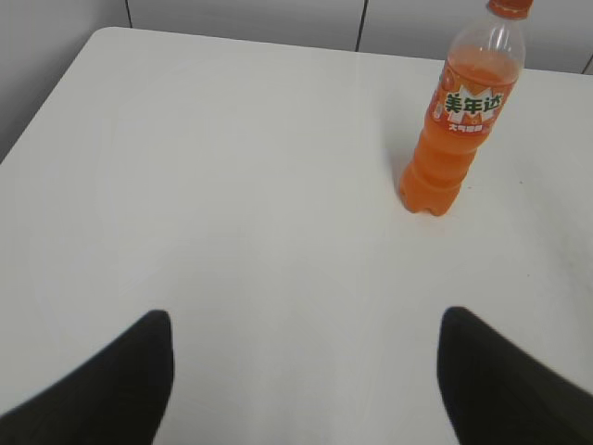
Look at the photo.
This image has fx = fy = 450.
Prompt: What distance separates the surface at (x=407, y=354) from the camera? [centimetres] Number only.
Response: 37.0

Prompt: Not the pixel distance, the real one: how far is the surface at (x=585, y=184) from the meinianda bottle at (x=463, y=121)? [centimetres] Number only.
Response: 24.0

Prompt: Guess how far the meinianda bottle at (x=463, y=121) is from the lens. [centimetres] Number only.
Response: 40.0

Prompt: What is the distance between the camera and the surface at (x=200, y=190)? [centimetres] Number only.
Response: 47.4

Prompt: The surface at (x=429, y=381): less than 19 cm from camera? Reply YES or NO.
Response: NO

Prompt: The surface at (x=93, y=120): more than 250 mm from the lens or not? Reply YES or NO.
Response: YES

